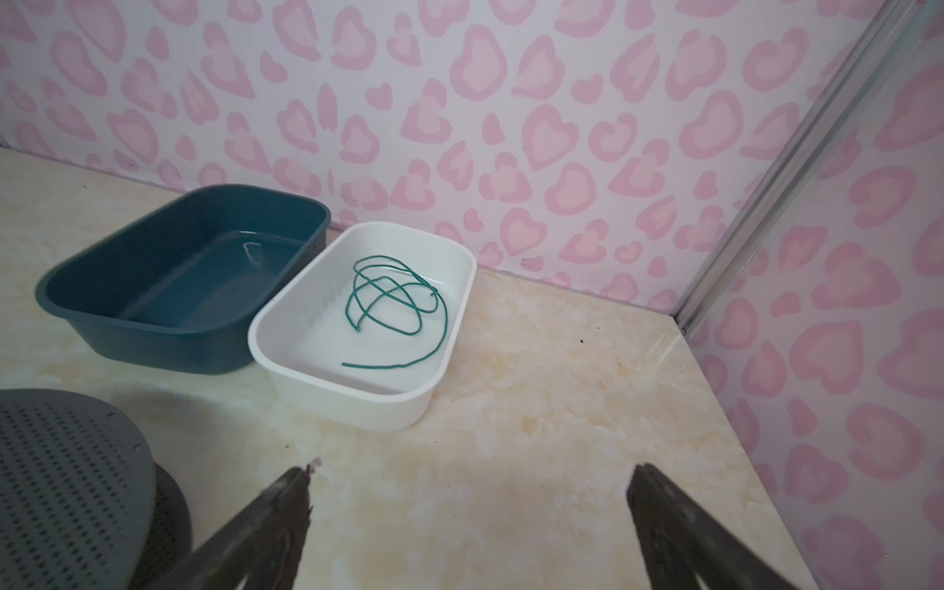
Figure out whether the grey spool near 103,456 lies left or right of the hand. left
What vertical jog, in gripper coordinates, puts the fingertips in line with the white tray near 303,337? 10cm down
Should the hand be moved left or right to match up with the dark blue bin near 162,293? left
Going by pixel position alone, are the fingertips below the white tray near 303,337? yes
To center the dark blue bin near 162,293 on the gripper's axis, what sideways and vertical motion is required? 32cm left / 7cm down
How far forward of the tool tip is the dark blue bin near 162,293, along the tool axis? 26cm
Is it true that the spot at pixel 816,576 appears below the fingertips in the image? yes
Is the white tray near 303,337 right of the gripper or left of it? left
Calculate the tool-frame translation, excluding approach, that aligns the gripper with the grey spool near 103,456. 20cm left / 7cm down
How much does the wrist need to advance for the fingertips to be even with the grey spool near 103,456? 6cm
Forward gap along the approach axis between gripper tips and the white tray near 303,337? 22cm
